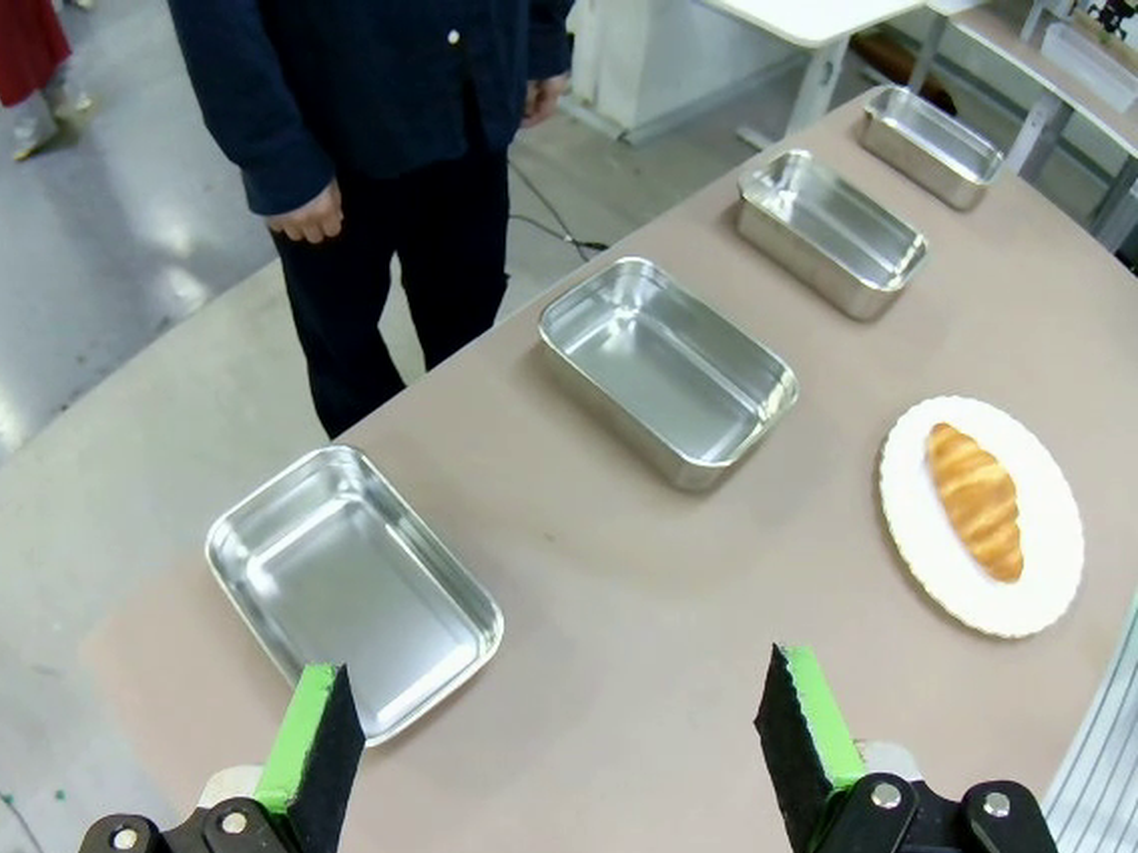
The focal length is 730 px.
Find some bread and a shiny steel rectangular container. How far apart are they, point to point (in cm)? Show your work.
Bread: pixel (974, 486), depth ≈ 49.7 cm
Shiny steel rectangular container: pixel (338, 577), depth ≈ 49.6 cm
Offset in the image plane ≈ 49.7 cm
Depth offset = 49.7 - 49.6 = 0.1 cm
Total distance = √(offset in the image plane² + depth offset²) = √(49.7² + 0.1²) = 49.7 cm
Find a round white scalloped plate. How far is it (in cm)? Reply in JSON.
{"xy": [1010, 611], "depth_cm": 47.3}
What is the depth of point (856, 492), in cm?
53.4
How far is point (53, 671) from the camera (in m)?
1.350
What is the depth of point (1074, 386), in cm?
59.5
